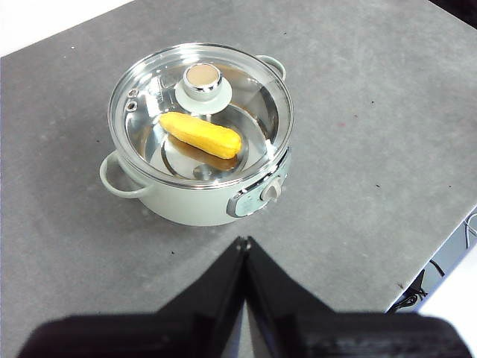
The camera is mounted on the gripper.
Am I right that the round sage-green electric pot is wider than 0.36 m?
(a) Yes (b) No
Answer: b
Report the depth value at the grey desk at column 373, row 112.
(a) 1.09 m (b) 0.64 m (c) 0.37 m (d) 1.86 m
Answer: b
